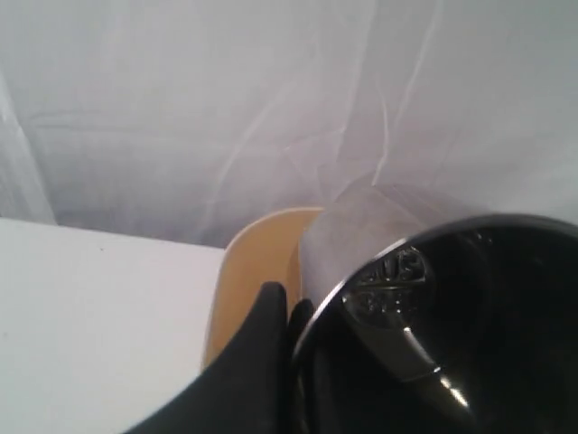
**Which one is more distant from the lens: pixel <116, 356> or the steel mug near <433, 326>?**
Pixel <116, 356>

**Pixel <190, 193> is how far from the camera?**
Approx. 45.6 cm

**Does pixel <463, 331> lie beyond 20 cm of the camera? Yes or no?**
No

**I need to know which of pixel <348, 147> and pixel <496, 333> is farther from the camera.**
Pixel <348, 147>

